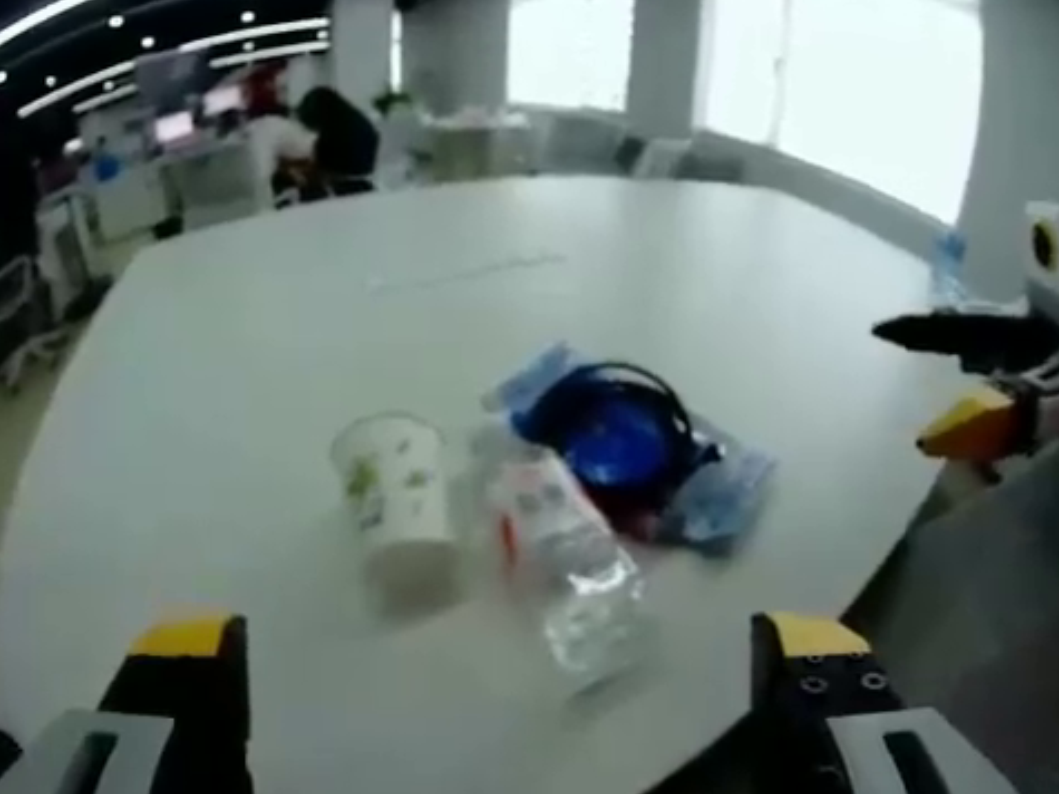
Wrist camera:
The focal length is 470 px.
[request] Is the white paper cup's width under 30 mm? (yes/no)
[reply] no
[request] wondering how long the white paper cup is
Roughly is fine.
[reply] ~108 mm
